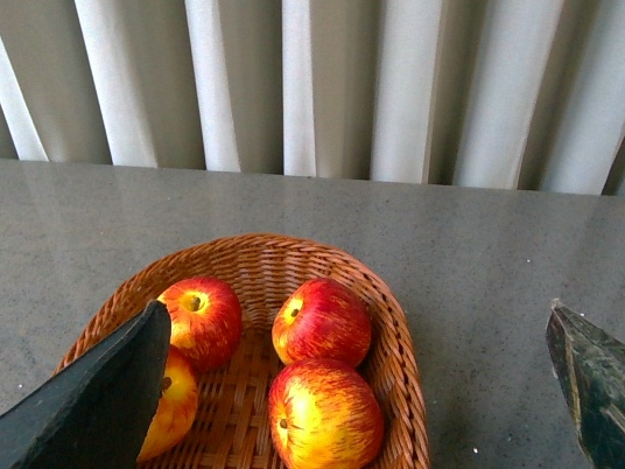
1. Gripper needs to face the wicker basket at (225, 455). What's the shift across and up/down?
A. right by 7 cm; down by 22 cm
B. right by 7 cm; up by 22 cm
C. left by 7 cm; down by 22 cm
D. left by 7 cm; up by 22 cm
C
2. Robot, how far up or down in your own frame do you need to shift to line up with the apple at (327, 424)?
A. down by 16 cm
B. up by 16 cm
A
3. how far ahead of the gripper tips is the wicker basket along its axis
A. 8 cm
B. 11 cm
B
